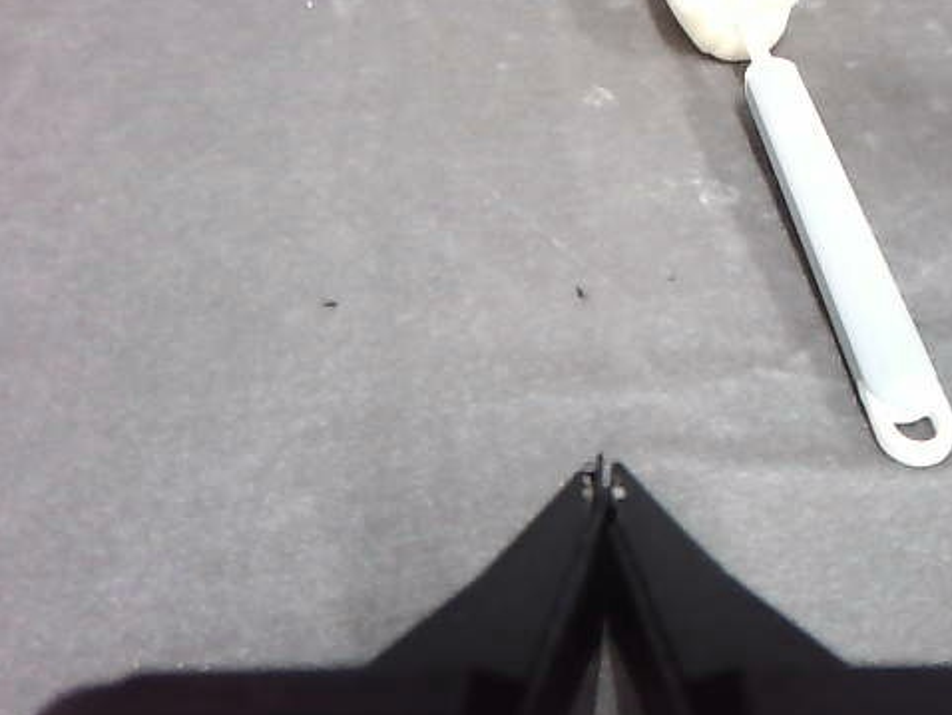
Q1. Does the brush handle fit in 0.9 cm of space side to side? True or false?
A1. false

Q2. At what distance from the camera does the brush handle appear, in cm? Reply in plain English.
A2. Maybe 23.0 cm.

